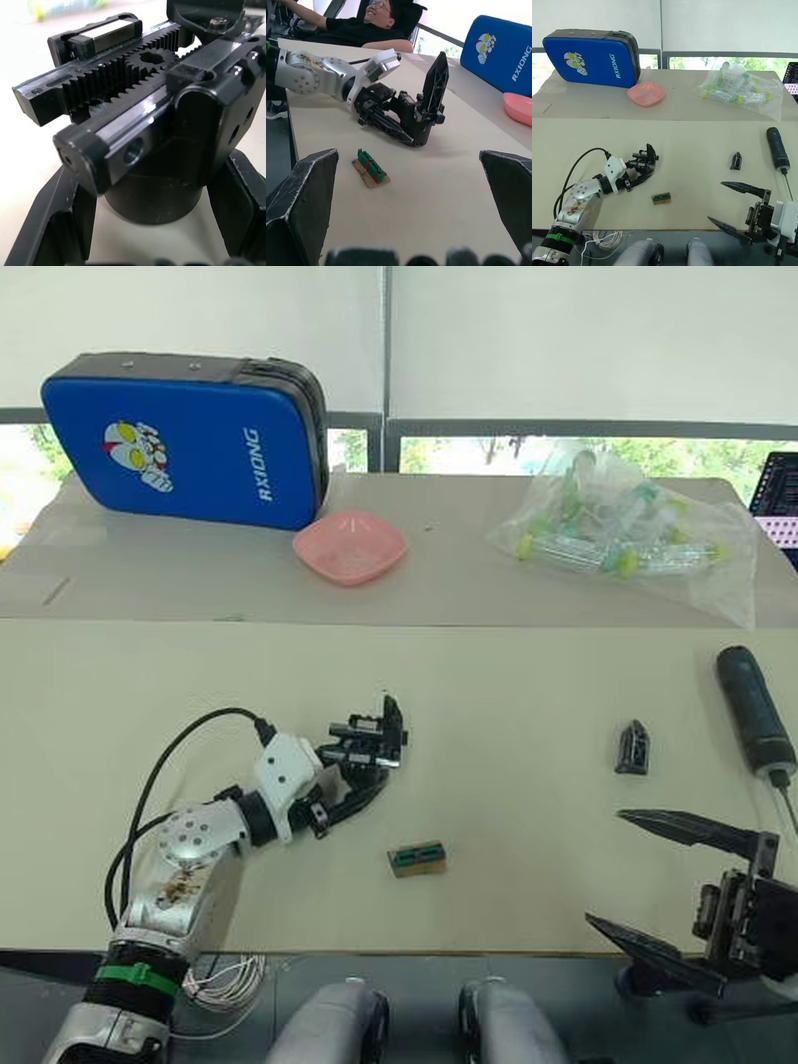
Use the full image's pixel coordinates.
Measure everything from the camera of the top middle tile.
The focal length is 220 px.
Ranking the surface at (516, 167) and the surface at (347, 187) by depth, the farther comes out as the surface at (347, 187).
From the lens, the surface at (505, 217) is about three inches away.
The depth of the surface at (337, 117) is fourteen inches.
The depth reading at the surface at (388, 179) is ten inches.
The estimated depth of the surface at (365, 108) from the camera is thirteen inches.
